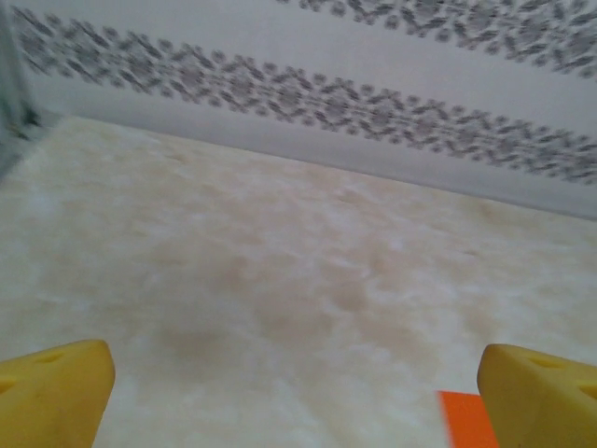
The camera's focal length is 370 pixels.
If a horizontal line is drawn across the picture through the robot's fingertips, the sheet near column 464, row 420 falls below it.
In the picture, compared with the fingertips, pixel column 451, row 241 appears higher.
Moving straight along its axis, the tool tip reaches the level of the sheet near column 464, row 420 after 12.3 cm.
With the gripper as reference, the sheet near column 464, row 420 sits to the right.
